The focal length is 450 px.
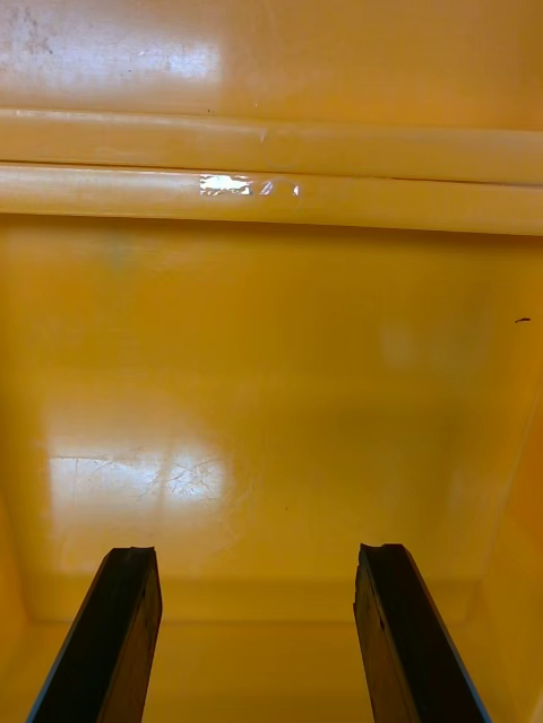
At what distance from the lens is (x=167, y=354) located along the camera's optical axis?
0.742 feet

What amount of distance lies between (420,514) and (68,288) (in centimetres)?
23.6

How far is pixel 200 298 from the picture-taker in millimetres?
216

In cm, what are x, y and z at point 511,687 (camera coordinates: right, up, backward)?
(15.0, -20.2, -26.3)

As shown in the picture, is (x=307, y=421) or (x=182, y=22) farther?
(x=307, y=421)

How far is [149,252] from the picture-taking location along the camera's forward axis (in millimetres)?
207

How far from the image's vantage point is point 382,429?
9.71 inches

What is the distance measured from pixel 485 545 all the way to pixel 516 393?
0.108m

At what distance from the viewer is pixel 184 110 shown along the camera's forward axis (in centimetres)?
18.7

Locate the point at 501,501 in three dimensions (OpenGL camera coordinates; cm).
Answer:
(14.6, -9.1, -26.7)

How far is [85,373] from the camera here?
0.229m

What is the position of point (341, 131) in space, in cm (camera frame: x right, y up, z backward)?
(2.4, 6.6, -13.4)

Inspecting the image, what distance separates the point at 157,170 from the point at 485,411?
0.209m

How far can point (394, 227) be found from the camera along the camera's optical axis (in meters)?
0.144

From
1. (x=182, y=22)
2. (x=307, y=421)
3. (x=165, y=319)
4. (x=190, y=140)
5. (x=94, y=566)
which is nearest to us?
(x=190, y=140)

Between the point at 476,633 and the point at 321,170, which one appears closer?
the point at 321,170

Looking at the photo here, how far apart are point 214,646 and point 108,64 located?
33.4 centimetres

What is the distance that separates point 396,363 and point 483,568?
16.5 cm

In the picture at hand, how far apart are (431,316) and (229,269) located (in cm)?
10.4

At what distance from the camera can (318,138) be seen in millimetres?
134

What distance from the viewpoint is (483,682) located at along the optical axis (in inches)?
10.81

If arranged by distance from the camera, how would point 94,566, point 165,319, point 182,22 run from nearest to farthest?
1. point 182,22
2. point 165,319
3. point 94,566

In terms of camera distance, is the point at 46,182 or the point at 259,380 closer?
the point at 46,182
